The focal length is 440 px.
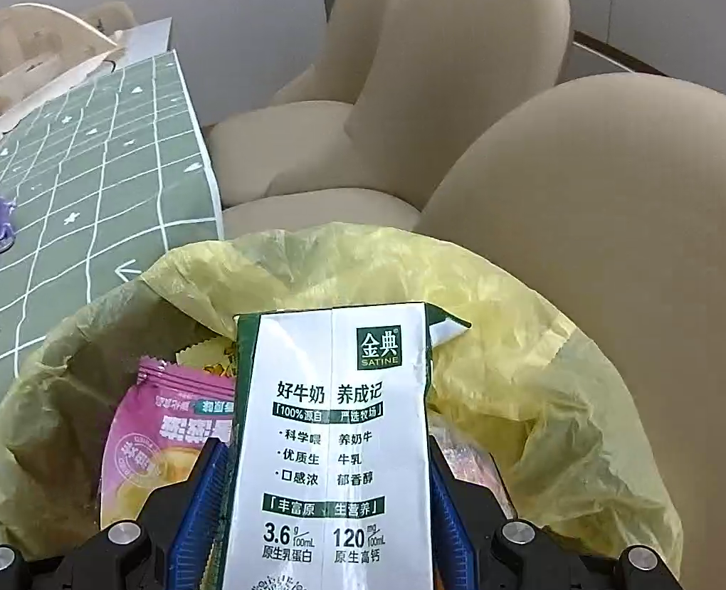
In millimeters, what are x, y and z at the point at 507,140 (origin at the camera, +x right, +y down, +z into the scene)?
(69, -73, 190)

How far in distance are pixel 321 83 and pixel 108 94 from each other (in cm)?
76.7

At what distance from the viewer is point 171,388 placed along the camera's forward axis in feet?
0.460

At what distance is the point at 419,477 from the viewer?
0.321 feet

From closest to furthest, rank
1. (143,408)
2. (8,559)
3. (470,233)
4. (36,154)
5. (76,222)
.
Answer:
(8,559) → (143,408) → (470,233) → (76,222) → (36,154)

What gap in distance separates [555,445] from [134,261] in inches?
8.63

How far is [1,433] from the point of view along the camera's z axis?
92 mm

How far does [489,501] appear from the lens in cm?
8.9

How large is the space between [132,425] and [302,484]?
0.068 m

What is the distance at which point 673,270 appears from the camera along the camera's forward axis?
0.388ft

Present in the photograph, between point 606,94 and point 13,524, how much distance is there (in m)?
0.253

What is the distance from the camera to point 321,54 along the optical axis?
3.636 feet

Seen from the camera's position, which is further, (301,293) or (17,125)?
(17,125)

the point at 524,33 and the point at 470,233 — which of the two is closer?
the point at 470,233

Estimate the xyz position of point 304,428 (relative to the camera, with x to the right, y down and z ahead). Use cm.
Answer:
(-1.5, 3.5, 11.0)

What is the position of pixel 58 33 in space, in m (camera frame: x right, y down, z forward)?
(-0.567, -0.536, 0.590)

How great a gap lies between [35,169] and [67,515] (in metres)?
0.392

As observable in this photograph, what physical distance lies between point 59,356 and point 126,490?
0.163 ft

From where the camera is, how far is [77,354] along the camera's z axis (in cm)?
12.5

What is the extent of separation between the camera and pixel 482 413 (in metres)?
0.130

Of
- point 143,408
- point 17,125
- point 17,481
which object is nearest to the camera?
point 17,481

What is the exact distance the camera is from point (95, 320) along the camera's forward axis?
133mm

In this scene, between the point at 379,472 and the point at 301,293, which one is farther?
the point at 301,293
